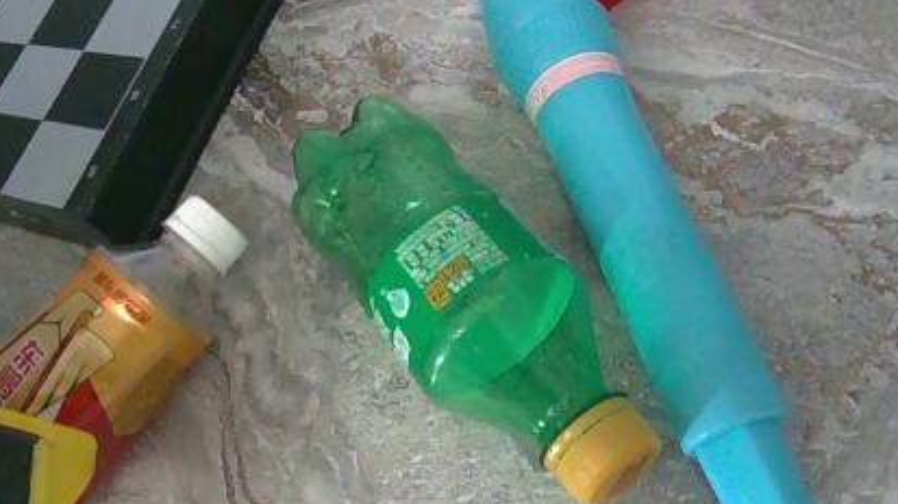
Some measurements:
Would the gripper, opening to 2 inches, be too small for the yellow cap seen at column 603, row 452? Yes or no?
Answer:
No.
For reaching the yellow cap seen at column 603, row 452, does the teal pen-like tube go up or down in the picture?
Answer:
Down.
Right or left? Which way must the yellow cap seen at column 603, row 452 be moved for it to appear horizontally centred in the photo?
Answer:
Left.
